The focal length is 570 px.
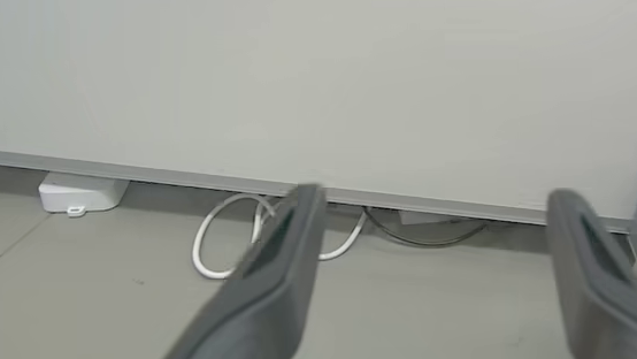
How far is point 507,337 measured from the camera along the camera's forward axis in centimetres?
57.2

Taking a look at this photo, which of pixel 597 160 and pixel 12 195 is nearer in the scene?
pixel 597 160

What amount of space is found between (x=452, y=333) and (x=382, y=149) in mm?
216

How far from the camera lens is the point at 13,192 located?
2.813 feet

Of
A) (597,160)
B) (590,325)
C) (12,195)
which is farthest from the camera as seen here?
(12,195)

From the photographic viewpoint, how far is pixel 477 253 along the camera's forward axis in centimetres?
68.4

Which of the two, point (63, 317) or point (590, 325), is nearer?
point (590, 325)

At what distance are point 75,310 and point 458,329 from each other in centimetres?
40.8

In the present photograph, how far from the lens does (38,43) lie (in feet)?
2.250

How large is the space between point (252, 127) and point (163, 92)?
0.339 feet

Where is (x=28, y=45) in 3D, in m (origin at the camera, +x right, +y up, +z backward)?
(-0.314, 0.148, -0.691)

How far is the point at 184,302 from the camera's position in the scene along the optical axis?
659 mm

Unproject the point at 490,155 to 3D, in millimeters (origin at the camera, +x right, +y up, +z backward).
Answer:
(187, 26, -600)

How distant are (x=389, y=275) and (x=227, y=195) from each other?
27.4 cm

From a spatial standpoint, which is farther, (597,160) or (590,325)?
(597,160)

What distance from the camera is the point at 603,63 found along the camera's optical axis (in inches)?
20.07

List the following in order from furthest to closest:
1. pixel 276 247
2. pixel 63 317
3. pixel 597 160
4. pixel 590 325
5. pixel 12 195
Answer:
pixel 12 195
pixel 63 317
pixel 597 160
pixel 276 247
pixel 590 325

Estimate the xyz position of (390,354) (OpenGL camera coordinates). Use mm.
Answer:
(72, -178, -571)

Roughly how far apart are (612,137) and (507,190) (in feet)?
0.427

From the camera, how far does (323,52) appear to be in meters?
0.591

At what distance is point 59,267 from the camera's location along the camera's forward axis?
2.370 feet

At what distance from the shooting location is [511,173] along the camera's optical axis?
606mm

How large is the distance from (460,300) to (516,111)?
222mm
